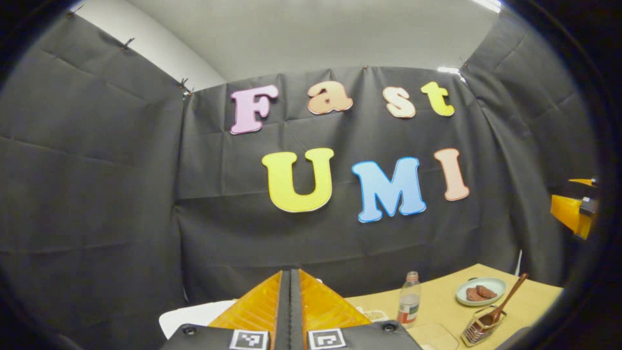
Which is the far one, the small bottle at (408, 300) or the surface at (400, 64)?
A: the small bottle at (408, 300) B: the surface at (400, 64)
B
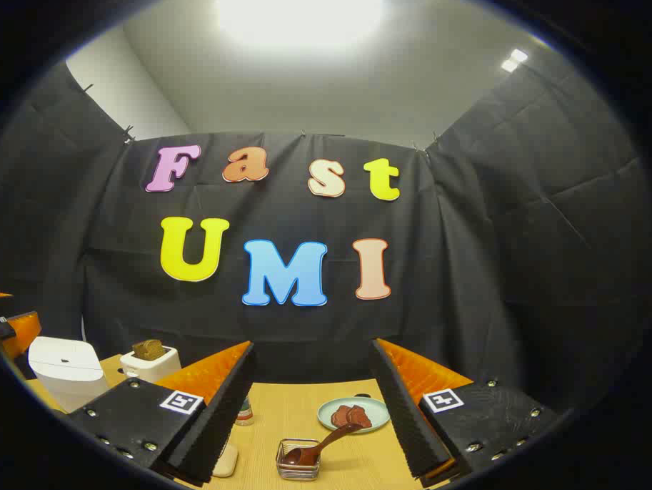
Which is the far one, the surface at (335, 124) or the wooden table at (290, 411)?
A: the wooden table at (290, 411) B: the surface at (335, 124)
B
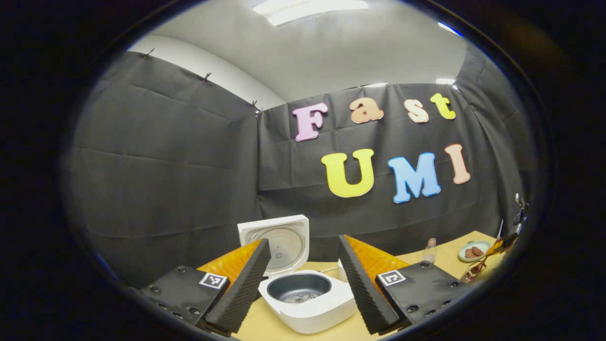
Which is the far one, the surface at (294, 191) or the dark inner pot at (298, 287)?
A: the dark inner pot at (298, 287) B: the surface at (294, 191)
B
